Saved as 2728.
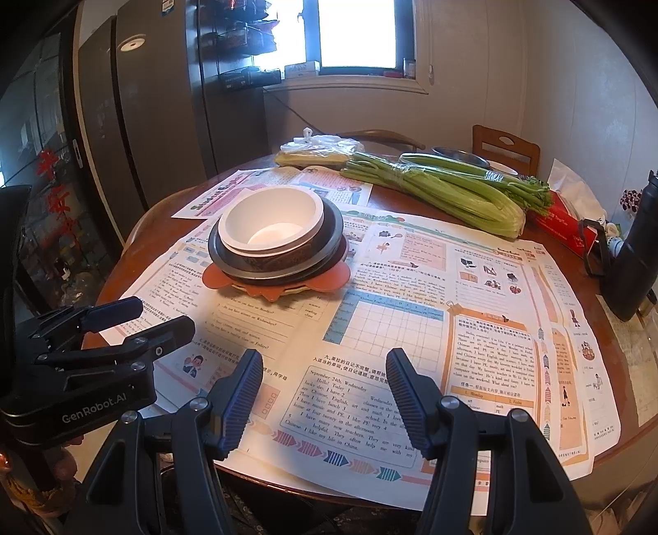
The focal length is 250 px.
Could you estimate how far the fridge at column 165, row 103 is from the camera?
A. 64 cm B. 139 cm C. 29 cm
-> A. 64 cm
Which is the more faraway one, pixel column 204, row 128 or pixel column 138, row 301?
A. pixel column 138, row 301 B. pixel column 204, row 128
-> B. pixel column 204, row 128
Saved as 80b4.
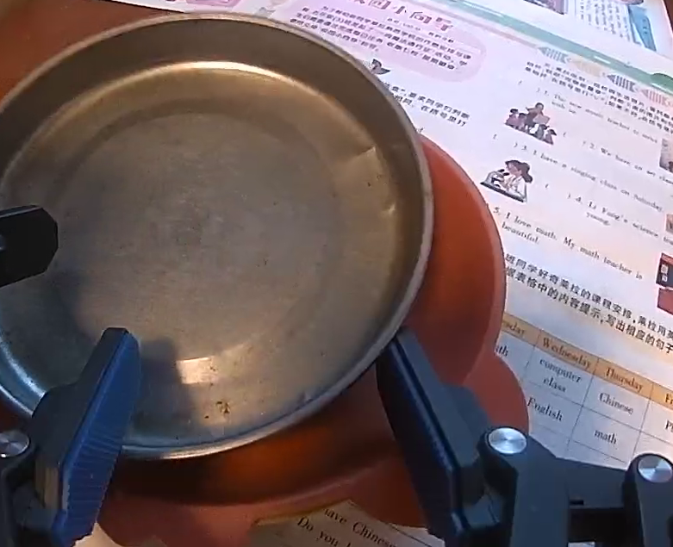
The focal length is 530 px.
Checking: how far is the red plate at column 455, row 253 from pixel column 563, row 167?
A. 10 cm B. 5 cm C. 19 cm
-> A. 10 cm
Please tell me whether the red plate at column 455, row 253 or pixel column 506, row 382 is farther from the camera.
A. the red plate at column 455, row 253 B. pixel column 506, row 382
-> A. the red plate at column 455, row 253
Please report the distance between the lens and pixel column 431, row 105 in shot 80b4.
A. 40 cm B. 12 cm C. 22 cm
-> C. 22 cm
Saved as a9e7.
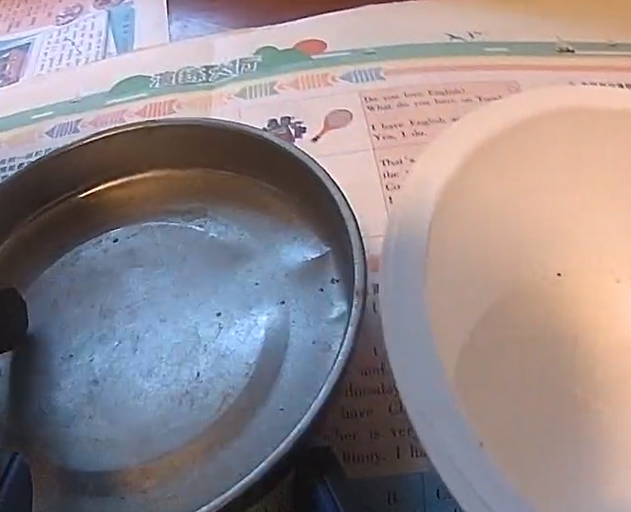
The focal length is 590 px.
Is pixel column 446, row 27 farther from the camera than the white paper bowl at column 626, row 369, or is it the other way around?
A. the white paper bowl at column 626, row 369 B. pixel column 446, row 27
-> B. pixel column 446, row 27
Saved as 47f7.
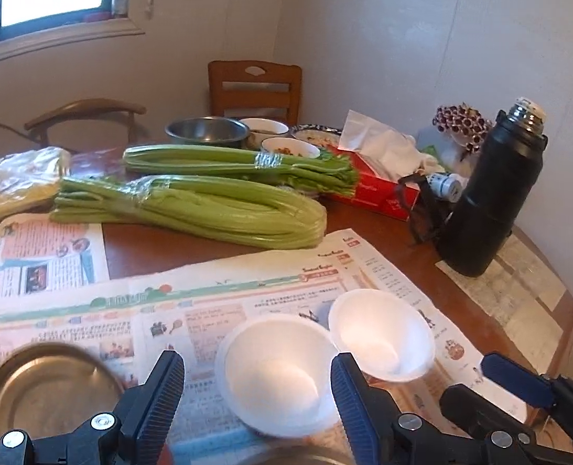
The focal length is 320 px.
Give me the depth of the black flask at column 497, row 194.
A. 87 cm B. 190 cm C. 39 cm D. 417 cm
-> C. 39 cm
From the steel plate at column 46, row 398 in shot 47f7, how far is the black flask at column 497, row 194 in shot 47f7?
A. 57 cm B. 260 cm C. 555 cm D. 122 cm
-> A. 57 cm
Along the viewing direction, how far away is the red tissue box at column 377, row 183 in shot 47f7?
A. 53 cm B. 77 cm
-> A. 53 cm
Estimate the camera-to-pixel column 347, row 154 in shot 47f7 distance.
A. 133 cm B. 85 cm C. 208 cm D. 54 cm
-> D. 54 cm
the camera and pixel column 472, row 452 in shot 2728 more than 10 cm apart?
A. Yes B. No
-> B. No
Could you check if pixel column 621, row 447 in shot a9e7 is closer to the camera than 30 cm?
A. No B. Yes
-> B. Yes
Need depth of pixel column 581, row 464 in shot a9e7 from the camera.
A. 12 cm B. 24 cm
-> A. 12 cm
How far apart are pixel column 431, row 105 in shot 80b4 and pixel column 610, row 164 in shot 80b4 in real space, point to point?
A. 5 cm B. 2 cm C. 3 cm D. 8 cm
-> D. 8 cm
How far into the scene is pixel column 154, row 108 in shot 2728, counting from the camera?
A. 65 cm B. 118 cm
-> A. 65 cm
